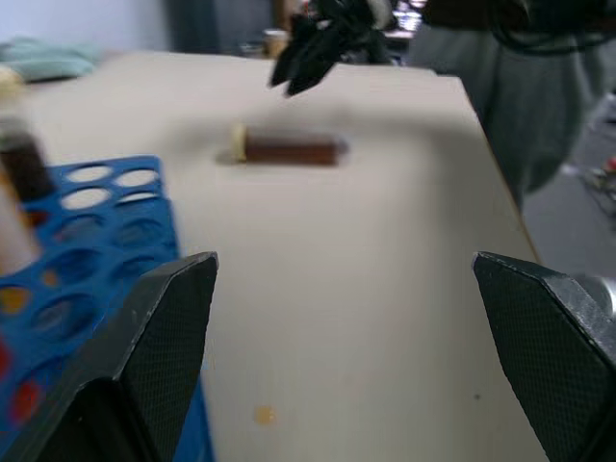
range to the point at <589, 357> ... 6.0 cm
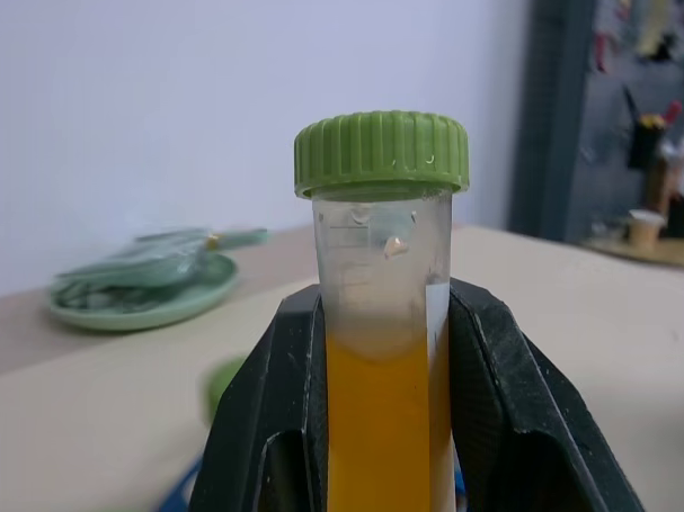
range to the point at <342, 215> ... 8.1 cm
